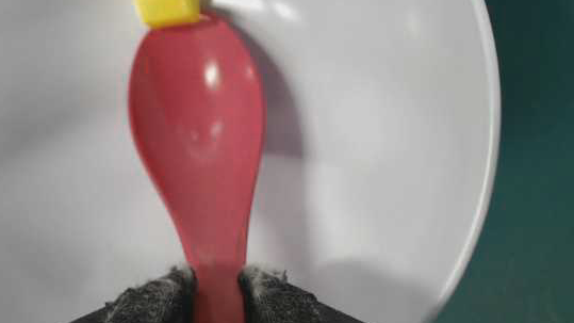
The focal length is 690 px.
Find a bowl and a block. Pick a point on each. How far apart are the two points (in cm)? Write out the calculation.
Bowl: at (21, 202), depth ≈ 20.5 cm
Block: at (166, 4), depth ≈ 18.7 cm
Offset across the image ≈ 6.9 cm
Depth offset = 20.5 − 18.7 = 1.8 cm
Straight-line distance = √(offset across the image² + depth offset²) = √(6.9² + 1.8²) = 7.1 cm
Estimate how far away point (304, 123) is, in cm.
20.0
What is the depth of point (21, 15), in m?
0.19
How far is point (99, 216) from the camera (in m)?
0.21
